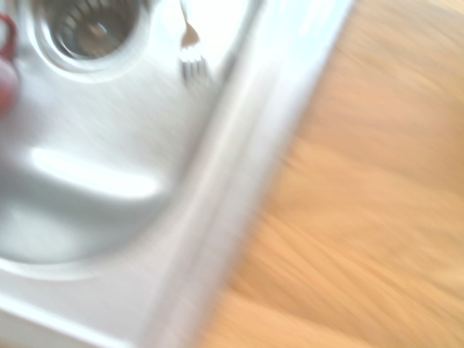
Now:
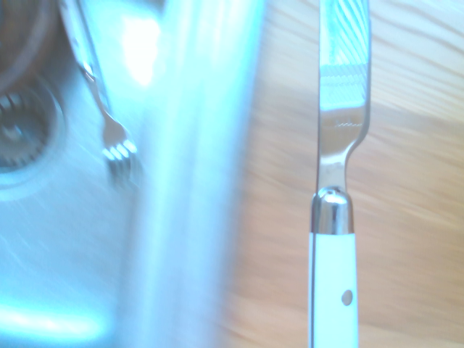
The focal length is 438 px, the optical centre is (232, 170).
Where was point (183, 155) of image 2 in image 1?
[250, 73]
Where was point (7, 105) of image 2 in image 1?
[96, 5]
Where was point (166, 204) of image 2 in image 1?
[229, 115]
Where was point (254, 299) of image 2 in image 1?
[295, 208]
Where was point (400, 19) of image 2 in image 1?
out of view
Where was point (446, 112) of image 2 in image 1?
out of view
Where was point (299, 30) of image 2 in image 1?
out of view
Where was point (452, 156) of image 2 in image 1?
out of view
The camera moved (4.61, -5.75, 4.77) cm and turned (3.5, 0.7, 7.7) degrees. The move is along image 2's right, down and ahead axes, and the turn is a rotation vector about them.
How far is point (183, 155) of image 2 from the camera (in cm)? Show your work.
Same point in image 1: (250, 73)
Lens distortion: small
Corrected for the turn = (250, 73) rotated by (-3.5, -0.7, -7.7) degrees = (233, 100)
Parallax in y = 100 − 155 = -55 px
Pixels from centre = 100 − 170 = -70 px
Depth = (focal length × move down − pixels from centre × move ahead) ÷ parallax = (438 × (-5.75) − (-70) × 4.77) ÷ (-55) = (-2518.5 − (-333.9)) ÷ (-55) = -2184.6 ÷ (-55) = 39.7 cm
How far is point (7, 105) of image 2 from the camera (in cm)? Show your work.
Same point in image 1: (96, 5)
Lens distortion: small
Corrected for the turn = (96, 5) rotated by (-3.5, -0.7, -7.7) degrees = (74, 54)
Parallax in x = 74 − 7 = 67 px
Pixels from centre = 74 − 232 = -158 px
Depth = (focal length × move right − pixels from centre × move ahead) ÷ parallax = (438 × 4.61 − (-158) × 4.77) ÷ 67 = (2019.18 − (-753.66)) ÷ 67 = 2772.84 ÷ 67 = 41.4 cm
